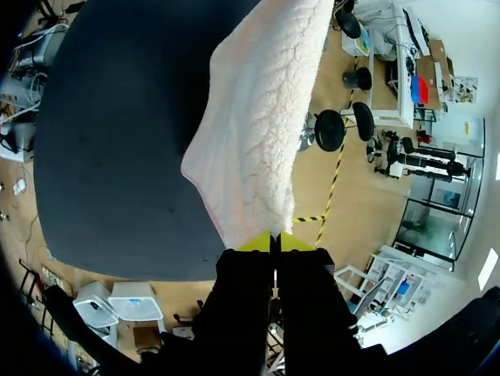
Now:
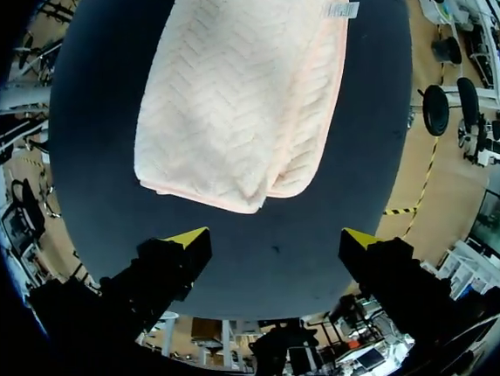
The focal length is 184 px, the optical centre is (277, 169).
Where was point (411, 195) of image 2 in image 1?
[316, 205]
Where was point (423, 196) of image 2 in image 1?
[330, 205]
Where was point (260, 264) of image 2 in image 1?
[164, 224]
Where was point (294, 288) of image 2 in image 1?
[189, 249]
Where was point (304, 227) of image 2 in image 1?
[186, 199]
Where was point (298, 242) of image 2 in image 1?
[185, 210]
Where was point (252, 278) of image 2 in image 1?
[160, 236]
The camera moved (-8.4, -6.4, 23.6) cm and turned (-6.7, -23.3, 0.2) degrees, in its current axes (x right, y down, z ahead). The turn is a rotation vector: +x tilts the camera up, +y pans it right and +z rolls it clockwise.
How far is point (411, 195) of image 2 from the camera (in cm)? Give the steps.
In image 1: (316, 205)
Lens distortion: too large to triangulate
Depth: about 124.9 cm
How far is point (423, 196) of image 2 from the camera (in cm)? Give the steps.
In image 1: (330, 205)
Lens distortion: too large to triangulate
Depth: about 129.1 cm
